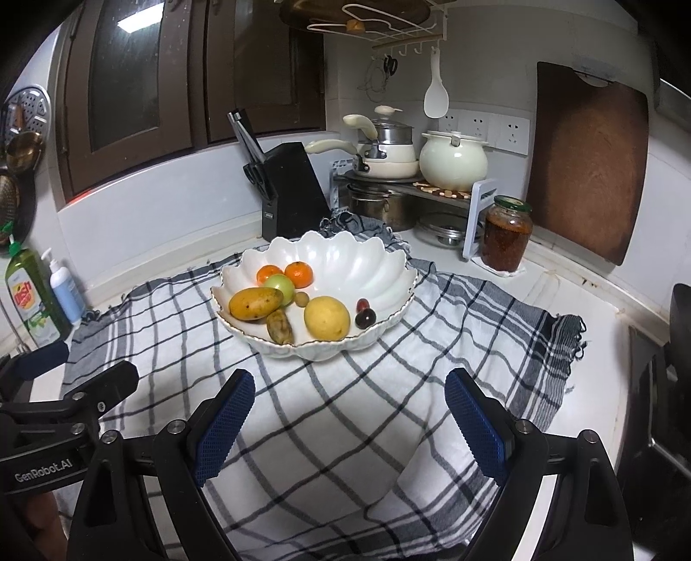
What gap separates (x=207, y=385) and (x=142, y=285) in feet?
1.138

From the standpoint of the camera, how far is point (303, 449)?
224 mm

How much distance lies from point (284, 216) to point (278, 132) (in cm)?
28.8

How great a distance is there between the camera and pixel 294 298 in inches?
15.43

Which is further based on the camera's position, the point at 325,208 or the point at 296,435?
the point at 325,208

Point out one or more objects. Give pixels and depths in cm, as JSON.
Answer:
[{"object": "knife block", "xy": [294, 194], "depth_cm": 55.9}, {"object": "round yellow fruit", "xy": [326, 317], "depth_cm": 30.6}, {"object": "mango", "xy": [256, 303], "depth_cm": 32.3}, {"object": "small brownish fruit", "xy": [280, 327], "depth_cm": 30.8}, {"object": "green fruit", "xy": [280, 285], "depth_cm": 37.3}, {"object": "jar", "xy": [505, 235], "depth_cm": 44.2}]

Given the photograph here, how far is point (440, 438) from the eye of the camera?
0.225 metres

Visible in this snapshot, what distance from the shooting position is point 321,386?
0.288 meters

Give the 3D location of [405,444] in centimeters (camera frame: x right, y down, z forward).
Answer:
(5.4, 14.2, 22.6)

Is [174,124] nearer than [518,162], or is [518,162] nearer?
[174,124]

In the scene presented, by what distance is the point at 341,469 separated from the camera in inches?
8.18

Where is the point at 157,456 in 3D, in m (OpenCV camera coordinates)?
(-0.056, 0.046, 0.052)

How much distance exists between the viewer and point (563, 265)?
0.471 m

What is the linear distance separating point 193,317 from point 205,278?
0.127m

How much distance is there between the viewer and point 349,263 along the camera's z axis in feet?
1.522

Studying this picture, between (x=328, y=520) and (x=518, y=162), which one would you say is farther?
(x=518, y=162)

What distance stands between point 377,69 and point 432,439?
0.824m

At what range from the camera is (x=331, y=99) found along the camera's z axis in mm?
631
